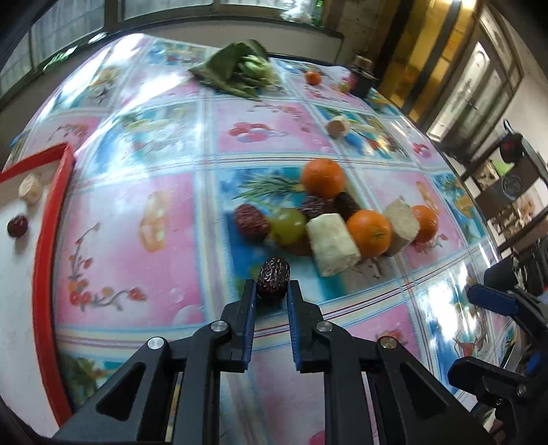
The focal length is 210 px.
Work out how far the spot at pixel (x=269, y=124) is from the camera's viewpoint. Measure in metres. -> around 0.224 meters
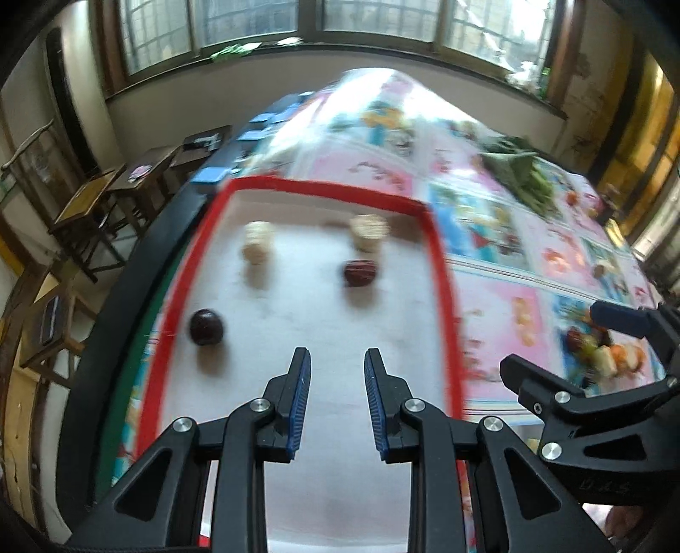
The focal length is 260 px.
Work out how far the spot at pixel (x=190, y=153) is from the camera's viewpoint. Measure in metres. -> around 0.901 meters
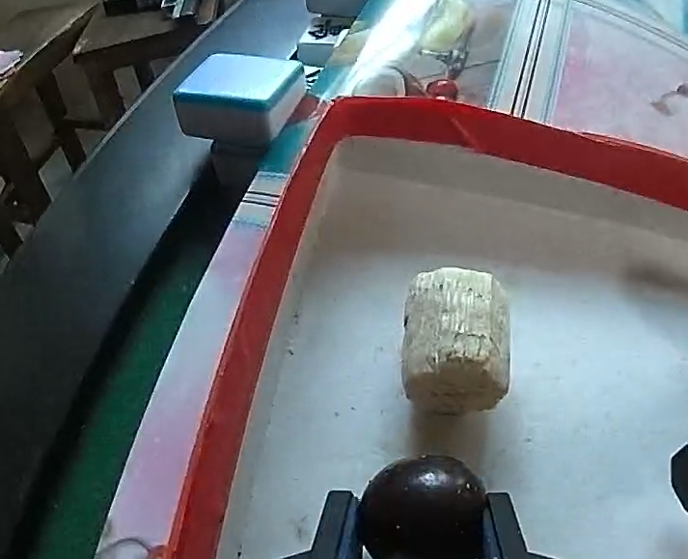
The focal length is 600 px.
Work out how far the spot at pixel (x=183, y=275) is from the camera's viewpoint. Measure in metres. -> around 0.193 meters
